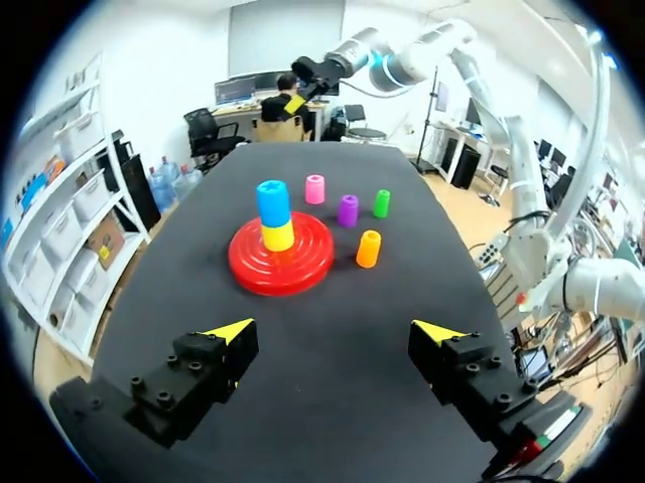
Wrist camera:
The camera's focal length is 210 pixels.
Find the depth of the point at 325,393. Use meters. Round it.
0.19 m from the camera.
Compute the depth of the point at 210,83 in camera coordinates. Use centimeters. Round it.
About 196 cm from the camera.
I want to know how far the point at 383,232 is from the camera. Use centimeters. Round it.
The depth is 40 cm.
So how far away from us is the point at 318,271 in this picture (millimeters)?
Roughly 302 mm from the viewpoint.
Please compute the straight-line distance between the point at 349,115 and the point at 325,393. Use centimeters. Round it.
Best guess: 243 cm.
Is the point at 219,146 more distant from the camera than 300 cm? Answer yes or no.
No.
